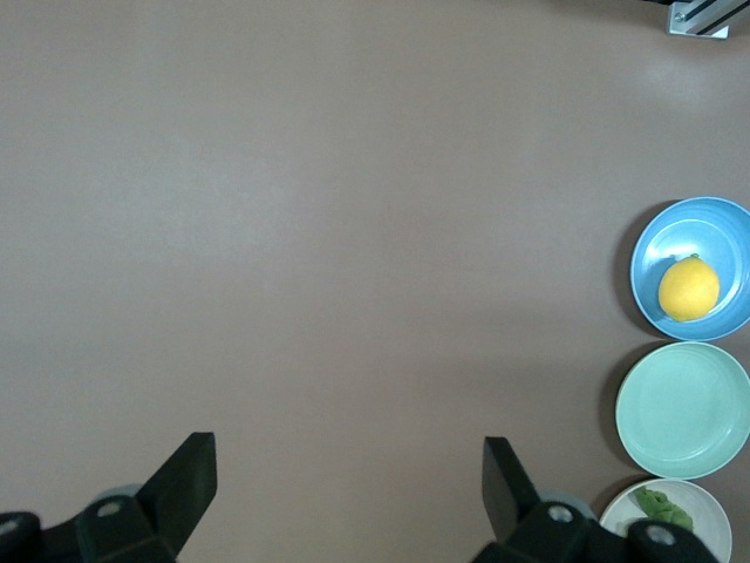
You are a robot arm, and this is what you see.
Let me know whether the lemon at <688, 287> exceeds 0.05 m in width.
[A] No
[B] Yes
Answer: [B]
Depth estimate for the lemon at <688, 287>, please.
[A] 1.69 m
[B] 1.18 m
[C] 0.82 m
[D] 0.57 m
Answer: [D]
